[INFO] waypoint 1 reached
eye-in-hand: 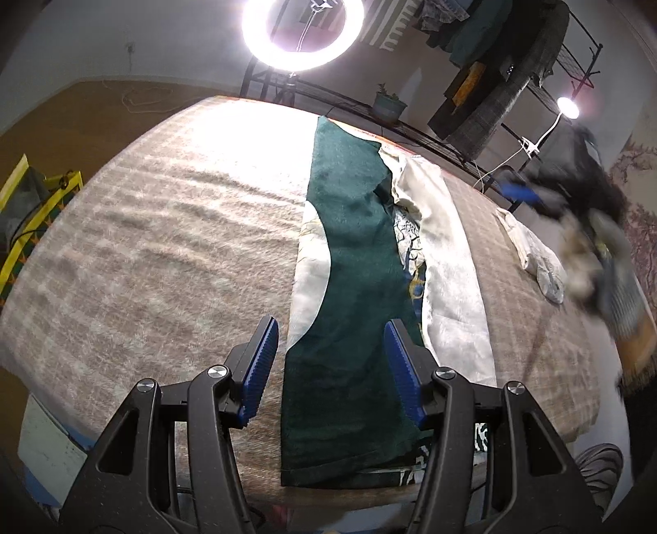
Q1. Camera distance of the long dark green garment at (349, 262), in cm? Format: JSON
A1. {"answer_cm": 24.2}

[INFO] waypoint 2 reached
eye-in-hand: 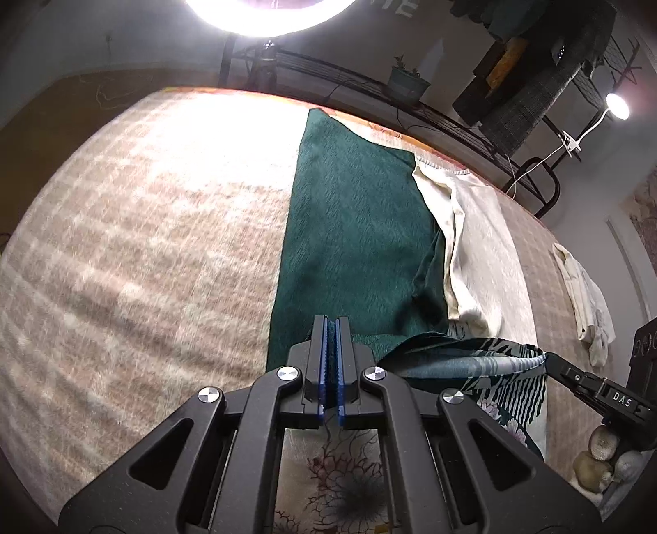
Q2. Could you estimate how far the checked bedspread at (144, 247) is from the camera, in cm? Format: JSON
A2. {"answer_cm": 13.1}

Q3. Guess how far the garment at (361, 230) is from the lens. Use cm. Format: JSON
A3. {"answer_cm": 18.5}

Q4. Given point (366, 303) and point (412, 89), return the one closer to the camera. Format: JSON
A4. {"answer": "point (366, 303)"}

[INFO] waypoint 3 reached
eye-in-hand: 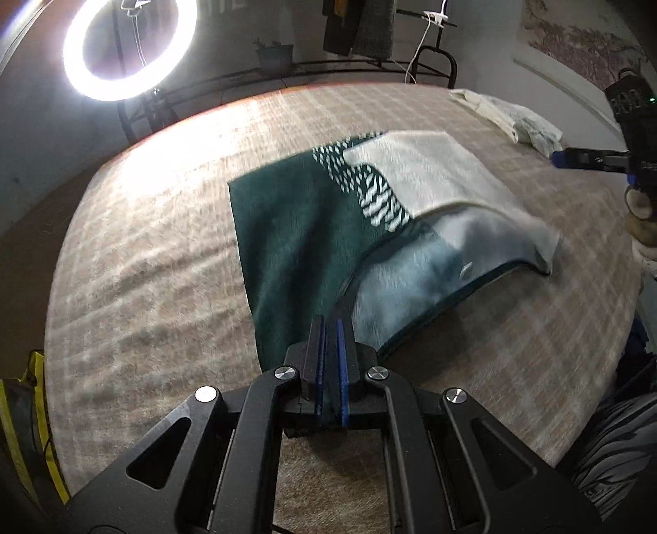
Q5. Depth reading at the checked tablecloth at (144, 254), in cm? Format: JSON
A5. {"answer_cm": 17.9}

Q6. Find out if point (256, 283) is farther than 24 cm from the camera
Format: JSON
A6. {"answer": false}

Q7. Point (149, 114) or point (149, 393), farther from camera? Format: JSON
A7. {"answer": "point (149, 114)"}

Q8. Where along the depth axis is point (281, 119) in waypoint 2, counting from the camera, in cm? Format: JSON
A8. {"answer_cm": 25.2}

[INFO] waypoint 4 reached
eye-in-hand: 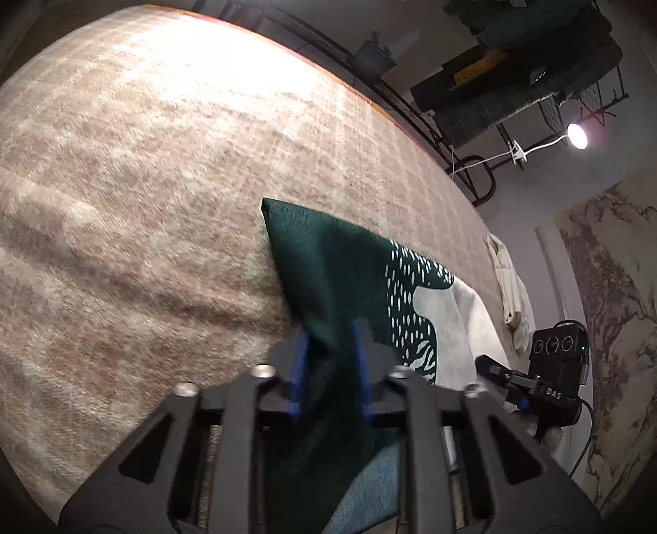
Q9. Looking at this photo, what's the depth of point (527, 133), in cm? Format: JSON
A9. {"answer_cm": 109.9}

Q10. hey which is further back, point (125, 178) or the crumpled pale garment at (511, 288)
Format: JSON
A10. {"answer": "crumpled pale garment at (511, 288)"}

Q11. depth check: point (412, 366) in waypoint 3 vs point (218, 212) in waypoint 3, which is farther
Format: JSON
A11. {"answer": "point (218, 212) in waypoint 3"}

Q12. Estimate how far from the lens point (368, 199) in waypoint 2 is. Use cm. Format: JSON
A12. {"answer_cm": 20.6}

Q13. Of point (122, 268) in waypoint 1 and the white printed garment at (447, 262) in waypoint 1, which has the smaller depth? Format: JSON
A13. {"answer": "point (122, 268) in waypoint 1"}

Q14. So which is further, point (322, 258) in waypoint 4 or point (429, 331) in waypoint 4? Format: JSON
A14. {"answer": "point (429, 331) in waypoint 4"}

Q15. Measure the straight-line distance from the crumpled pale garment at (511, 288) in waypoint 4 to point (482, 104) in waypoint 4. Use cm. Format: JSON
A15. {"answer_cm": 61.6}

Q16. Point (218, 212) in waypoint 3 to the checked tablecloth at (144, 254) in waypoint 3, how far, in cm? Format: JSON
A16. {"answer_cm": 7.9}

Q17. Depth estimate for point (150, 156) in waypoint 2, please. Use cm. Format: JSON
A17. {"answer_cm": 17.4}

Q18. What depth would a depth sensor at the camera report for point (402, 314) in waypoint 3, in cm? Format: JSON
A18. {"answer_cm": 14.1}

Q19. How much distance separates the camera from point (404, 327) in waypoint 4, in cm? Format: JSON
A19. {"answer_cm": 15.2}

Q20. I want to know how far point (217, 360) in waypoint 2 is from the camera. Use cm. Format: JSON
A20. {"answer_cm": 11.2}

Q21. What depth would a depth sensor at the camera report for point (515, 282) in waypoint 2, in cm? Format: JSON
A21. {"answer_cm": 22.3}

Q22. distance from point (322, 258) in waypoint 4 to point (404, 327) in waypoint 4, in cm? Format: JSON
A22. {"answer_cm": 7.0}

